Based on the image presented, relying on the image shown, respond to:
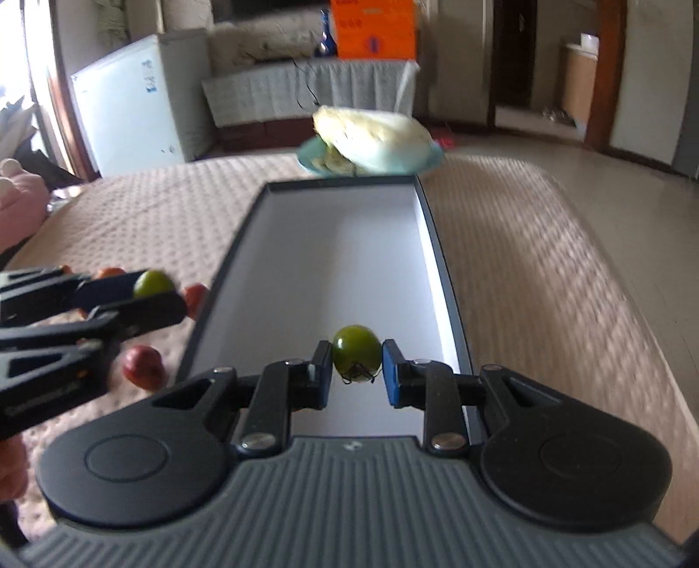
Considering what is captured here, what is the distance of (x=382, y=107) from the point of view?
5.111 ft

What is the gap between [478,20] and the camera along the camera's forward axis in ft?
4.647

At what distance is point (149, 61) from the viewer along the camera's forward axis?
1233mm

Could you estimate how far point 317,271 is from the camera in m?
0.291

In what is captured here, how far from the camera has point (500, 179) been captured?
418mm

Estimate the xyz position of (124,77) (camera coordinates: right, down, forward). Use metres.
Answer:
(-1.328, -1.103, 1.276)

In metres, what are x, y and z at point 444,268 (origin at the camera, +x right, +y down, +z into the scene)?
(0.065, 0.000, 0.227)

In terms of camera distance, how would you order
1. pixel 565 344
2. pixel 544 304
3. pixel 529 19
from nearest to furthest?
pixel 565 344
pixel 544 304
pixel 529 19

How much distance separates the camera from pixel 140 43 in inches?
45.07

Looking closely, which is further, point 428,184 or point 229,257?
point 428,184

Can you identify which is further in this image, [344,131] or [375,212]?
[344,131]

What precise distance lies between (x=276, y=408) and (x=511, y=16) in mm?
3569

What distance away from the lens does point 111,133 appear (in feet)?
4.989

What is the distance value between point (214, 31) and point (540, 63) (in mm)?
2944

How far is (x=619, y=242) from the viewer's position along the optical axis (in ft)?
3.586

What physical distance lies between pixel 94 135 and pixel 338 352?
95.01 inches

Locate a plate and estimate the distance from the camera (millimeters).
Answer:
(309,154), 449 millimeters

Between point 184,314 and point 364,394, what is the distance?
0.121 meters
